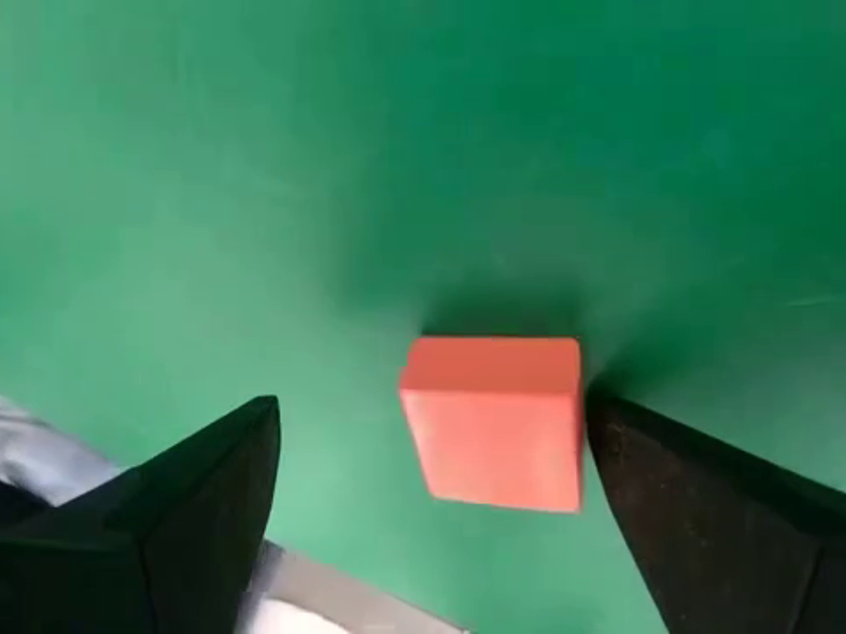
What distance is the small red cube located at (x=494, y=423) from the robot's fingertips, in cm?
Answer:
Approximately 1.4 cm
